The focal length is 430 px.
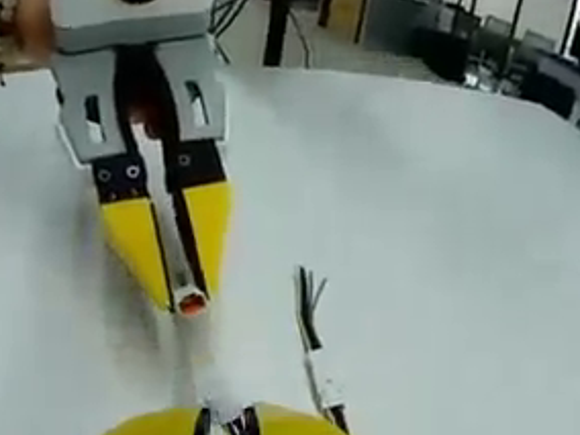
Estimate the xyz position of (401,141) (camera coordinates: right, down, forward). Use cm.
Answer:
(13.3, -8.8, 49.5)

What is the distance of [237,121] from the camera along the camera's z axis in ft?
1.491

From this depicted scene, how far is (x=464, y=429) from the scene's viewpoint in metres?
0.194

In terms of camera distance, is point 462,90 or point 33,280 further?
point 462,90

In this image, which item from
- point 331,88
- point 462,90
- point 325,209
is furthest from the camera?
point 462,90

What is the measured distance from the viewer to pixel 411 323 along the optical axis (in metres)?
0.253

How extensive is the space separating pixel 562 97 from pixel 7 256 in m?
4.373

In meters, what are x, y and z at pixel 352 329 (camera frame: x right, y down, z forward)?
(0.037, 0.063, 0.240)

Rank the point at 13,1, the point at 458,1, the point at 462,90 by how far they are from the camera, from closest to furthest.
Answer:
the point at 13,1, the point at 462,90, the point at 458,1

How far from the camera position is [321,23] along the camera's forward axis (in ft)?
16.827

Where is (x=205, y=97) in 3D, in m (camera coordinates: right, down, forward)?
(-0.039, -0.057, 0.196)

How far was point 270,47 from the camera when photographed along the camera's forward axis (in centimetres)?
80.4

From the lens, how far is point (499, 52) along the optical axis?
4621mm

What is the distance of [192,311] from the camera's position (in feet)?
0.570

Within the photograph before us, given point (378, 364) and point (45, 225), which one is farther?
point (45, 225)

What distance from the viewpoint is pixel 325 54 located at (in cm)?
406.2

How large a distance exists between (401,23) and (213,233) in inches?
203.55

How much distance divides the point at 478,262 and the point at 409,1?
505.0cm

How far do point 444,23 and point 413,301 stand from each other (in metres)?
5.408

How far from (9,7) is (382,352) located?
293 millimetres

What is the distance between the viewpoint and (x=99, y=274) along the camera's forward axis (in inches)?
9.22

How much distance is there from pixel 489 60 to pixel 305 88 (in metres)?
5.149
